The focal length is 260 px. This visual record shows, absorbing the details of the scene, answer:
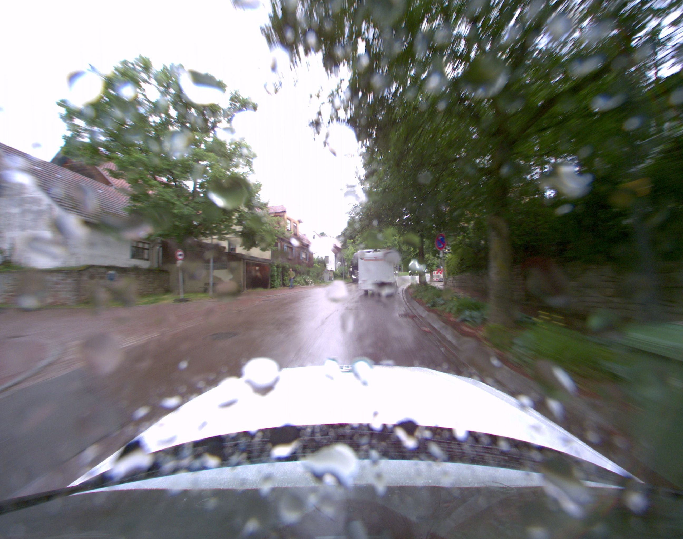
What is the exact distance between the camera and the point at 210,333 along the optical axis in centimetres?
638

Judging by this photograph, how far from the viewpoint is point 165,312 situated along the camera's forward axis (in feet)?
34.4

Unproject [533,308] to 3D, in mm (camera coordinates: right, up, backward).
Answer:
(6104, -1296, -8341)

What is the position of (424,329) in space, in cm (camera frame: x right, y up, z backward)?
(197, -153, -641)

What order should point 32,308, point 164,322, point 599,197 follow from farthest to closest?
point 32,308, point 164,322, point 599,197

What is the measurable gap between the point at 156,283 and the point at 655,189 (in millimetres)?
25189

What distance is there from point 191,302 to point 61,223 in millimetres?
8419

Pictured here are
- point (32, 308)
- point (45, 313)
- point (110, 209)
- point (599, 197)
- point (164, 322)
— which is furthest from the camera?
point (110, 209)

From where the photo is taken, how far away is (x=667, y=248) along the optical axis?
5.18 metres

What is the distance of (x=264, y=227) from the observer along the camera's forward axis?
56.0 feet

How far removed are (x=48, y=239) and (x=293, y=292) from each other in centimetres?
1385

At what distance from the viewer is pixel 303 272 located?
3130 centimetres

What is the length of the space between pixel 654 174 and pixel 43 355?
1234 centimetres

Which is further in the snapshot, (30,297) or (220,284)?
(220,284)

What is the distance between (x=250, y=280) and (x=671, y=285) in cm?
2118

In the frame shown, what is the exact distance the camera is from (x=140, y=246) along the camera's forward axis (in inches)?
837

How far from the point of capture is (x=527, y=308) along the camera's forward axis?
334 inches

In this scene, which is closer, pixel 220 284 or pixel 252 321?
pixel 252 321

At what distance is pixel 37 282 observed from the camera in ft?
44.1

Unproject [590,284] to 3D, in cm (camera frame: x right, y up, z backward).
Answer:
(637, -43, -667)

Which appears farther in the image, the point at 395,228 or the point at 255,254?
the point at 255,254

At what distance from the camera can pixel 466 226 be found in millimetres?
9697

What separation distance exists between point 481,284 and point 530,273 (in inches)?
173
